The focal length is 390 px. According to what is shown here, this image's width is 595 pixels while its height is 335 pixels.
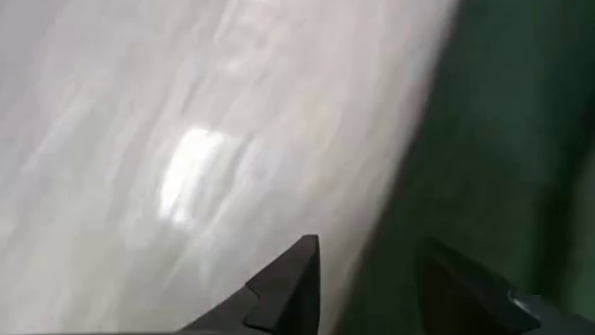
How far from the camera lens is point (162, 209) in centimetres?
13.9

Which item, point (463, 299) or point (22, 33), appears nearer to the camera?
point (463, 299)

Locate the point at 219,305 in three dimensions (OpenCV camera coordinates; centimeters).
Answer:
(-1.3, 2.4, 6.8)

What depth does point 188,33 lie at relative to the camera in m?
0.148

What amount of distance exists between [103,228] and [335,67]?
3.93 inches

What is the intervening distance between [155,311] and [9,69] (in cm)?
9.5

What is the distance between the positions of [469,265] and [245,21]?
0.383 ft

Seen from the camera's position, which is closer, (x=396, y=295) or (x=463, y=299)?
(x=463, y=299)

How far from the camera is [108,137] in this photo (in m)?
0.141

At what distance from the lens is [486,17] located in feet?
0.511

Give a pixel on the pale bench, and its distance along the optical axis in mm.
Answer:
(121, 123), 142 mm

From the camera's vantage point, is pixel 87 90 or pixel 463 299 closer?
pixel 463 299

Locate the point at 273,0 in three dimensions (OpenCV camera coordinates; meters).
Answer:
(-0.009, -0.063, 0.152)

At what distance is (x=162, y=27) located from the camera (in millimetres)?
148

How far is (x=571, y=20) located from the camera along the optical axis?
0.153 meters

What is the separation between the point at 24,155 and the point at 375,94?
0.123 meters

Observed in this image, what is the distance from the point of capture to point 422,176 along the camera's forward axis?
147mm

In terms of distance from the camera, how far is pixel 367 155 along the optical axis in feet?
0.483
